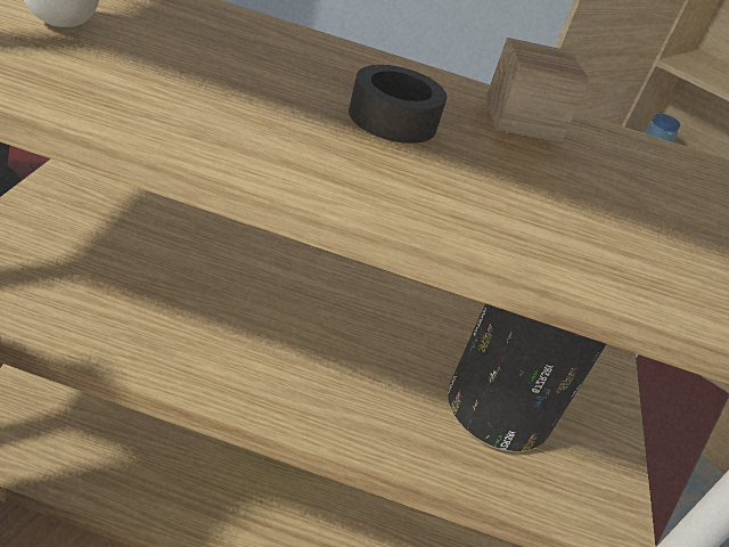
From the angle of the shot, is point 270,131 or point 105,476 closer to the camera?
point 270,131

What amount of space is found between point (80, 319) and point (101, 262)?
2.08 inches

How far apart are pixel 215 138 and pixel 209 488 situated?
29.8 centimetres

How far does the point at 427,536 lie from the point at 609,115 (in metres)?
1.36

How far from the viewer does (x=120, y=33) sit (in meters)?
0.37

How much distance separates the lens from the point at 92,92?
1.029ft

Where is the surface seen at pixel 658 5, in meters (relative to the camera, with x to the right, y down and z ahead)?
(0.623, -0.567, 1.464)

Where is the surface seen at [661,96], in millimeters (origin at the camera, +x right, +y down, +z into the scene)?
(756, -451, 1763)

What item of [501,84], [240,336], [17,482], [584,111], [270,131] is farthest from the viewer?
[584,111]

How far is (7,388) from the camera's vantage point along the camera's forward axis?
53.3 centimetres

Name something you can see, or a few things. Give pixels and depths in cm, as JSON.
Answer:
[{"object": "cube", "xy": [535, 90], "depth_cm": 36.2}]

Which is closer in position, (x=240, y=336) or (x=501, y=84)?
(x=501, y=84)

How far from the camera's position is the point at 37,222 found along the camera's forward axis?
18.18 inches

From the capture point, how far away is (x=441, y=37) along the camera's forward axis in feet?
9.23

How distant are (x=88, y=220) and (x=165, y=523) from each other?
0.22 metres

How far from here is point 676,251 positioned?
32.0cm

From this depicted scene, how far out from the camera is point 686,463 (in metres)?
0.65

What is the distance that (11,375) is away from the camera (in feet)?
1.78
